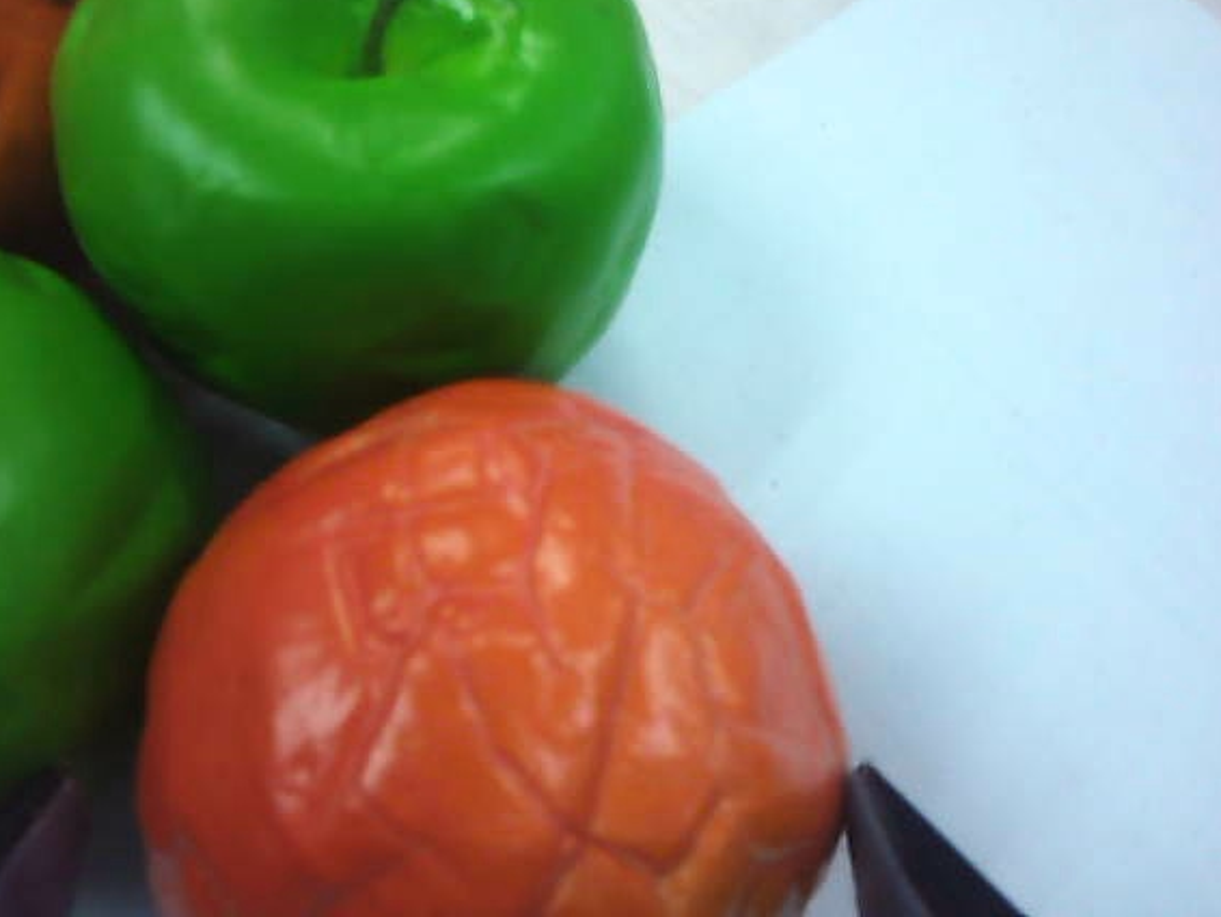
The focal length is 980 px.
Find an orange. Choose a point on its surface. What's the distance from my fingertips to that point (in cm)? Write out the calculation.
Where the fingertips would meet: at (462, 778), depth: about 9.6 cm
Orange: at (490, 663), depth: about 8.2 cm
Forward = object depth - fingertip depth = 8.2 - 9.6 = -1.4 cm
Right of the fingertips: about 0.4 cm
Down from the fingertips: about -1.5 cm
Distance = sqrt(forward^2 + right^2 + down^2) = sqrt((-1.4)^2 + 0.4^2 + (-1.5)^2) = 2.1 cm
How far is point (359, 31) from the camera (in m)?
0.11
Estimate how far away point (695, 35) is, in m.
0.20
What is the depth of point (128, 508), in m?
0.10
